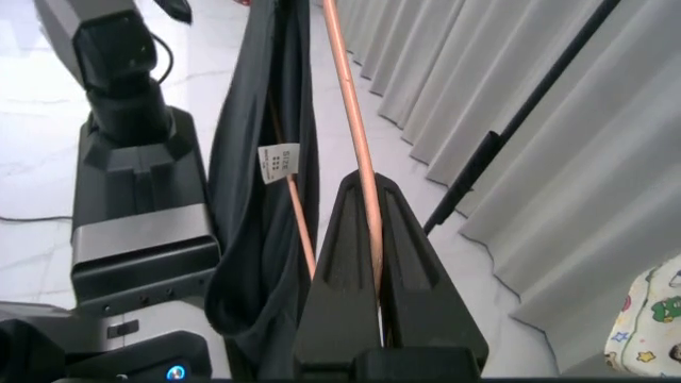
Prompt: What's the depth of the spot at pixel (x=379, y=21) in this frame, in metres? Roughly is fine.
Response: 2.26

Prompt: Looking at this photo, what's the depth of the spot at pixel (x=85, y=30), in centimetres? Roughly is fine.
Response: 34

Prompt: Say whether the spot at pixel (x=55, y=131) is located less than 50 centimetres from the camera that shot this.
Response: Nope

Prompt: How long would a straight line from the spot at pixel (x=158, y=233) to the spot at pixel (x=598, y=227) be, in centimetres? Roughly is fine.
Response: 132

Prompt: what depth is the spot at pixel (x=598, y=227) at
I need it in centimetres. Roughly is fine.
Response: 114

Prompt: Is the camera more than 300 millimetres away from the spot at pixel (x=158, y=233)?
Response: Yep

